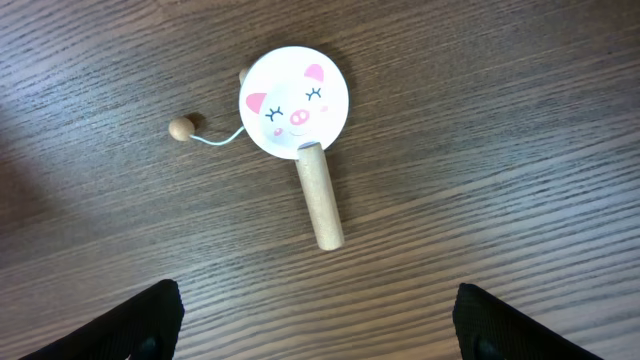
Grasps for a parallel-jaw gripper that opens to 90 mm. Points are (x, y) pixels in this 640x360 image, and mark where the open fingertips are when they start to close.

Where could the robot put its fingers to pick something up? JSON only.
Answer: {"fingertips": [[221, 126], [361, 129]]}

